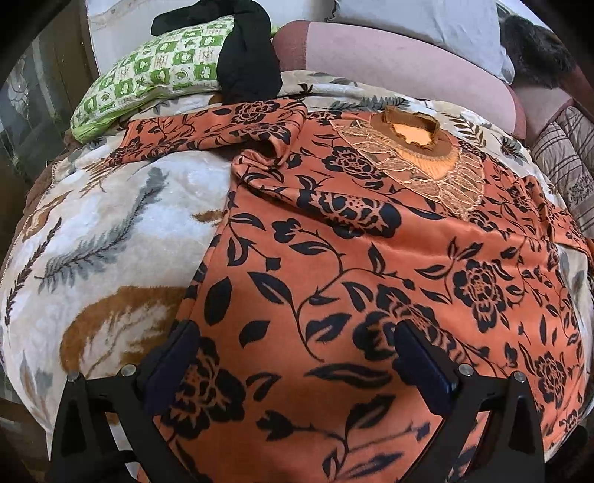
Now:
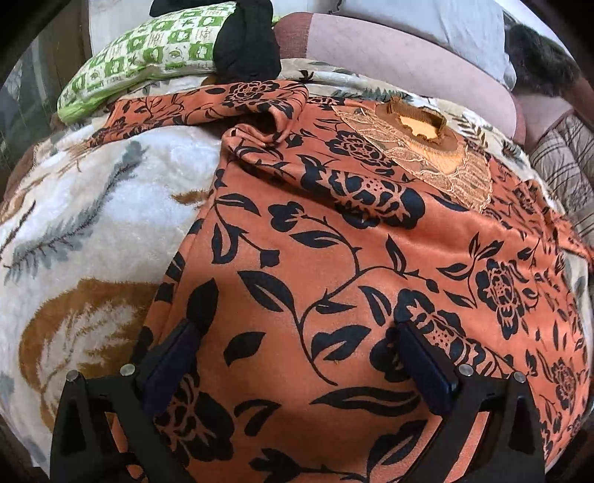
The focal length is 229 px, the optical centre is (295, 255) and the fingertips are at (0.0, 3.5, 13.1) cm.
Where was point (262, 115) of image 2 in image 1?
[264, 142]
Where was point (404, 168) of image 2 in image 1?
[394, 179]
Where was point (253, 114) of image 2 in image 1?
[256, 141]
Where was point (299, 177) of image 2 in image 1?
[295, 199]
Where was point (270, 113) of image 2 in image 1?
[270, 141]
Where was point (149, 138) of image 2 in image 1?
[168, 164]
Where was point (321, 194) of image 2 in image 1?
[314, 212]
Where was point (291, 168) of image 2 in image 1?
[288, 192]
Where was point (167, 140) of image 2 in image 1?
[184, 165]
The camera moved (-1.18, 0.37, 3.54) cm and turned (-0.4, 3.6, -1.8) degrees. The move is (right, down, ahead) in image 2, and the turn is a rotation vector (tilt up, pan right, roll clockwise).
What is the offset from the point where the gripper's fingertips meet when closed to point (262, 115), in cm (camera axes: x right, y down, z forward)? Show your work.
Same point in image 1: (264, 142)
Lens distortion: too large to triangulate
Estimated depth: about 16.4 cm
Right of the camera: about -2.8 cm
Down from the camera: about -11.7 cm
From the fingertips = (right, down, depth) - fingertips = (-2.8, -11.7, 16.4) - (0.0, 3.5, 13.1) = (-2.8, -15.2, 3.3) cm
If I closed now, would that point be between the fingertips? no
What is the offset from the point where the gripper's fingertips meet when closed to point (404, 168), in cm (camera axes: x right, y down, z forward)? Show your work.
Same point in image 1: (394, 179)
Lens distortion: too large to triangulate
Estimated depth: about 20.3 cm
Right of the camera: about 11.2 cm
Down from the camera: about -8.9 cm
From the fingertips = (right, down, depth) - fingertips = (11.2, -8.9, 20.3) - (0.0, 3.5, 13.1) = (11.2, -12.4, 7.2) cm
If I closed now, would that point be between the fingertips? no
